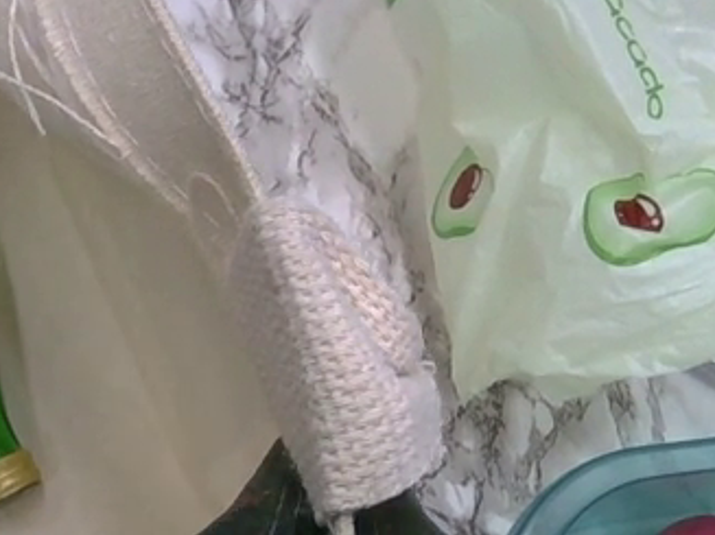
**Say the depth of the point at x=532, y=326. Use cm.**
Around 33.2 centimeters.

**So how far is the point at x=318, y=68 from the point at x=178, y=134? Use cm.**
roughly 38.2 centimeters

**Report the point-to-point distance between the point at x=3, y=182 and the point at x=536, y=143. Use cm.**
I get 25.2 centimeters.

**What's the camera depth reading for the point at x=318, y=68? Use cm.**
The depth is 49.6 centimeters.

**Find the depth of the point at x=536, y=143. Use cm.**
Roughly 34.1 centimeters from the viewpoint.

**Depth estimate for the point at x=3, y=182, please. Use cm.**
Looks like 41.9 centimeters.

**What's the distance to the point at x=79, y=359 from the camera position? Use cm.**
Its depth is about 40.8 centimeters.

